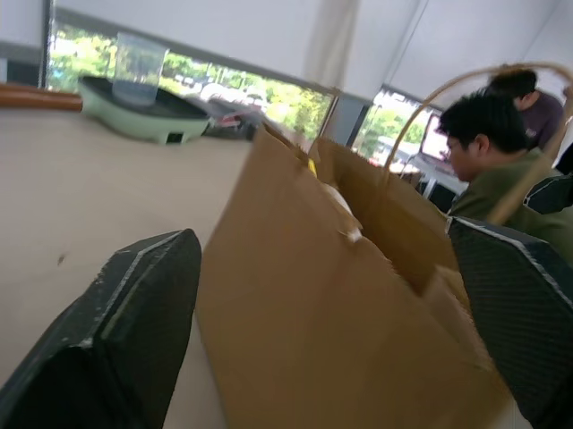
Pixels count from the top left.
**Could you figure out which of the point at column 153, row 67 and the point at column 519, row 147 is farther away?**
Between the point at column 153, row 67 and the point at column 519, row 147, the more distant from the lens is the point at column 519, row 147.

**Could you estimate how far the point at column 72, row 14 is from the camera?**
Relative to the camera, the point at column 72, row 14 sits at a depth of 25.1 in.

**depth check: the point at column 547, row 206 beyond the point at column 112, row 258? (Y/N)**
Y.

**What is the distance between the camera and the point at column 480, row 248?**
The camera depth at the point at column 480, row 248 is 3.3 in.

